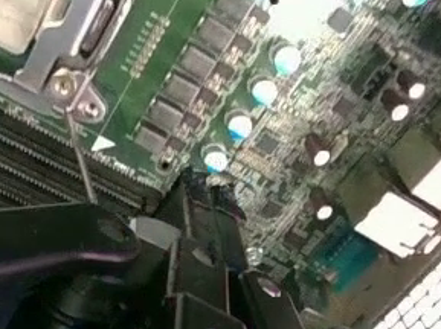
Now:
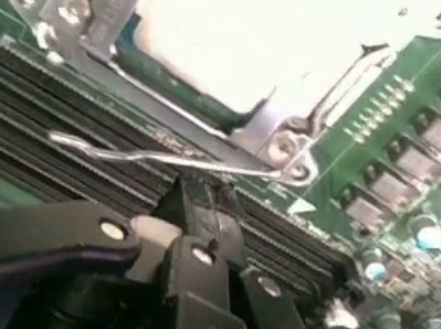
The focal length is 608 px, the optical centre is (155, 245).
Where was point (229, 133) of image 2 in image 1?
[13, 75]
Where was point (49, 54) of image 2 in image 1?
out of view
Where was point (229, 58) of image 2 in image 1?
out of view
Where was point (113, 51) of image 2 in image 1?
out of view
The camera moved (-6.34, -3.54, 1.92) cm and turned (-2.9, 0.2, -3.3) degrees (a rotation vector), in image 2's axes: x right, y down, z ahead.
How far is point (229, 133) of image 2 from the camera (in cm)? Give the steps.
Match in image 1: (13, 75)
Lens distortion: small
With the camera's turn undone = (13, 75) rotated by (2.9, -0.2, 3.3) degrees = (20, 33)
Disparity in x = 20 − 229 = -209 px
Pixels from centre = 20 − 155 = -135 px
Depth = (focal length × move right − pixels from centre × move ahead) / disparity = (608 × (-6.34) − (-135) × 1.92) / (-209) = (-3854.72 − (-259.2)) / (-209) = -3595.52 / (-209) = 17.2 cm
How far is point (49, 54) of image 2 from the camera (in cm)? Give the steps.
Match in image 1: out of view, so can't triangulate
Depth ≈ 16.6 cm
